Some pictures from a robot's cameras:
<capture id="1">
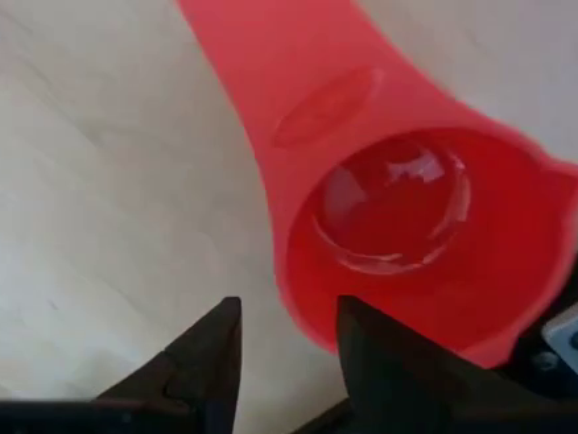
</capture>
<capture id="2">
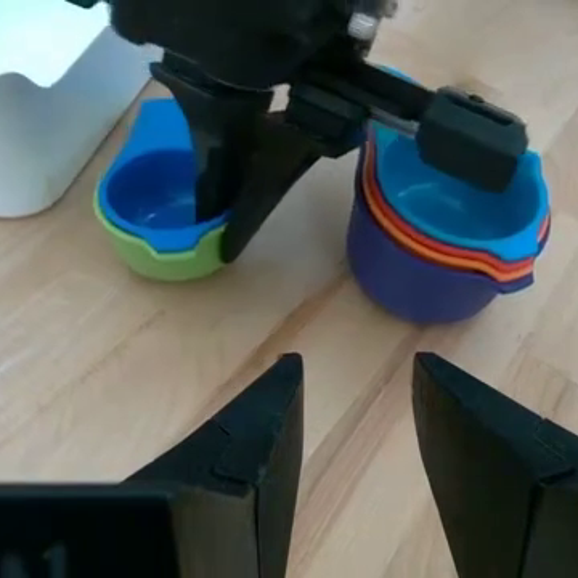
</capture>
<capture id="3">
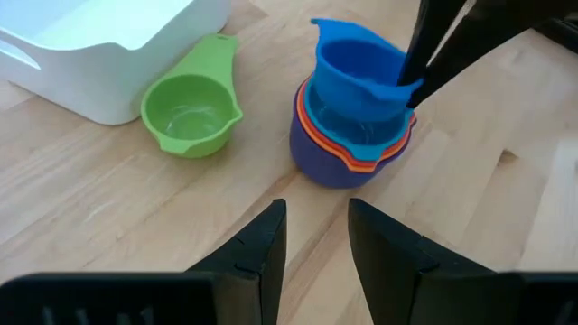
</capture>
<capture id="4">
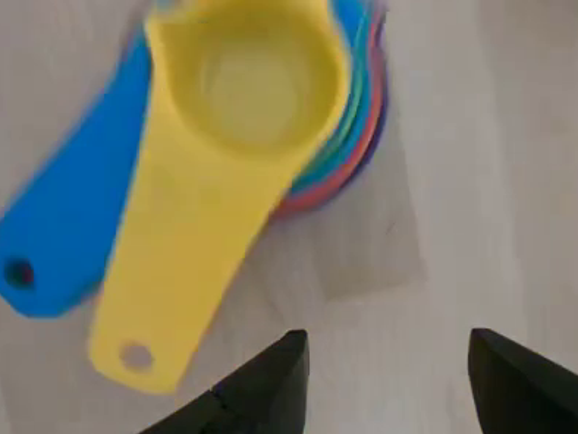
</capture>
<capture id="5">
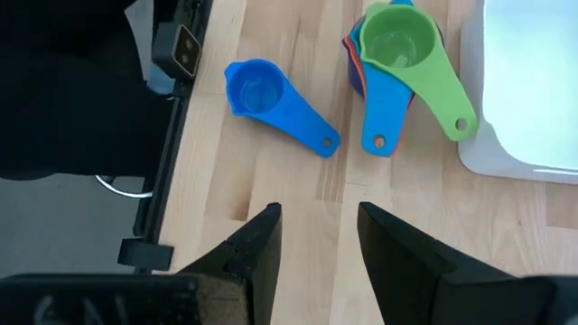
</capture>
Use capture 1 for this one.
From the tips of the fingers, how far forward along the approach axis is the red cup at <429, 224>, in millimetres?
Around 39 millimetres forward.
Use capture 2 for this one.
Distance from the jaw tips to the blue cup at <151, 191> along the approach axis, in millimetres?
About 155 millimetres.
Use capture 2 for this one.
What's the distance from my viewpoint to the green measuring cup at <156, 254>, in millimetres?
Its depth is about 210 millimetres.
